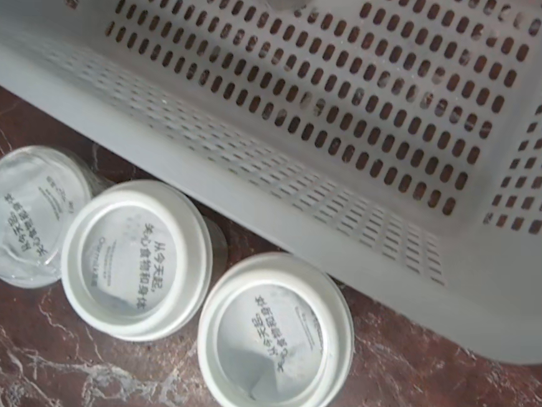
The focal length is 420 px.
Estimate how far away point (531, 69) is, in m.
0.24
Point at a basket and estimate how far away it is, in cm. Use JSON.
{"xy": [460, 141], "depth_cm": 25.3}
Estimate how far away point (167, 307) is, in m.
0.19
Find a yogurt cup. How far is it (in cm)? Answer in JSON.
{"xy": [278, 326], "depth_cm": 19.9}
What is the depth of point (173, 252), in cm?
20.4
